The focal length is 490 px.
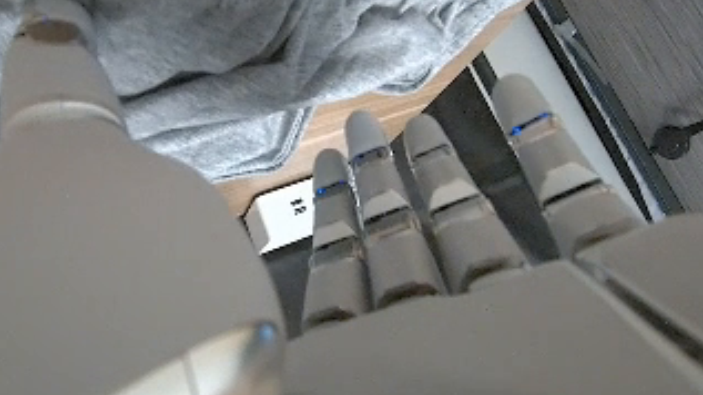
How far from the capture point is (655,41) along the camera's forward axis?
153.2 cm

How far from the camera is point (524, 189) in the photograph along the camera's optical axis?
25.58 inches

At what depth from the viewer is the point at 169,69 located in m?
0.144

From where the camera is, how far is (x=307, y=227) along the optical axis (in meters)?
0.517

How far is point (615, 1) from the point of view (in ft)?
5.250

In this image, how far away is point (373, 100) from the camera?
38.7cm

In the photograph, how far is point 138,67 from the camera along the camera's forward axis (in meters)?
0.138

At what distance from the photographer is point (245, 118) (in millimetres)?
195

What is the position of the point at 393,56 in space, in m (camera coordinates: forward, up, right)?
(0.223, 0.058, 0.017)

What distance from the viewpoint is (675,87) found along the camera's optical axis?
151.1 cm
